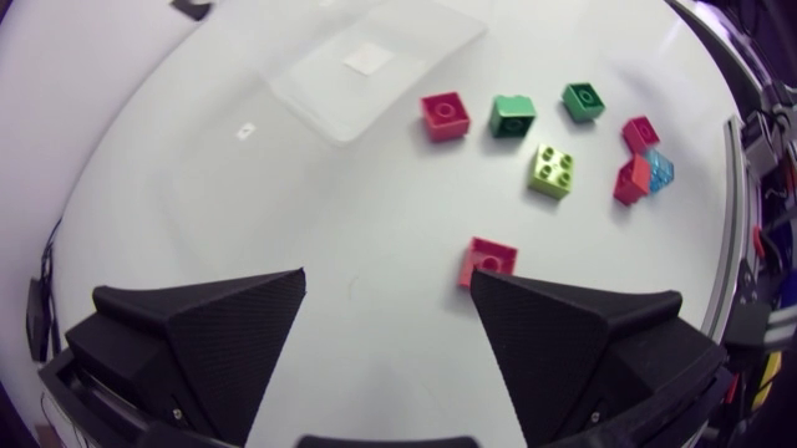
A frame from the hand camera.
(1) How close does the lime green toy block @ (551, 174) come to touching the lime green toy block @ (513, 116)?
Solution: 2.1 cm
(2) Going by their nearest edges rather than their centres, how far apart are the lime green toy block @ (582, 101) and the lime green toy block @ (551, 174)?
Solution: 5.3 cm
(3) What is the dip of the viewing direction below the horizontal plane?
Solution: 74 deg
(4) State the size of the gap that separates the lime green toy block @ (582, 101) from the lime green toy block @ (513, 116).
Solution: 5.3 cm
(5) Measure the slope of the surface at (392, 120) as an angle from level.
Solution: 0 deg
